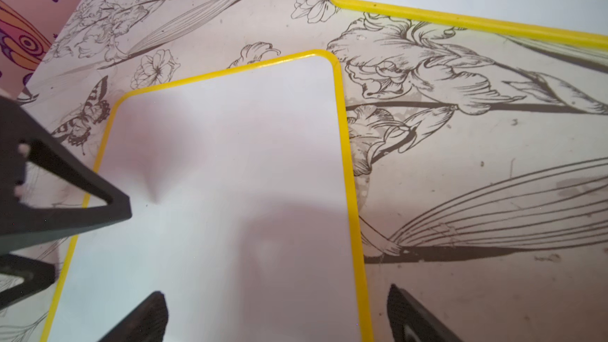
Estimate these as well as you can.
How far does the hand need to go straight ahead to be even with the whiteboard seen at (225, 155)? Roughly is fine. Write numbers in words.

one hundred one millimetres

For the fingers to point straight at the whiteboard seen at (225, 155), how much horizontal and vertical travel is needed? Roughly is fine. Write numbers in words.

forty millimetres left, nineteen millimetres up

